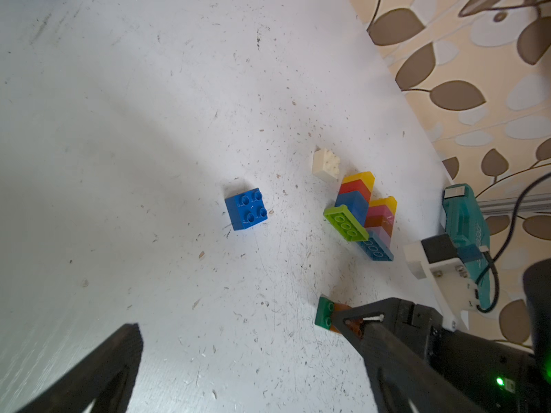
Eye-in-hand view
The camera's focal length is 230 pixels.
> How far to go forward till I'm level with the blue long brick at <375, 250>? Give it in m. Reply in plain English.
Ignoring sideways offset, the blue long brick at <375, 250> is ahead of the fingertips along the approach axis by 0.221 m.
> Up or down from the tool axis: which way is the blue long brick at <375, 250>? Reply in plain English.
In gripper coordinates, the vertical direction toward the blue long brick at <375, 250> is down.
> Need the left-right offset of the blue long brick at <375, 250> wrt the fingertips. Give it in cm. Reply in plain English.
Taken left-right from the claw, the blue long brick at <375, 250> is located 18.7 cm right.
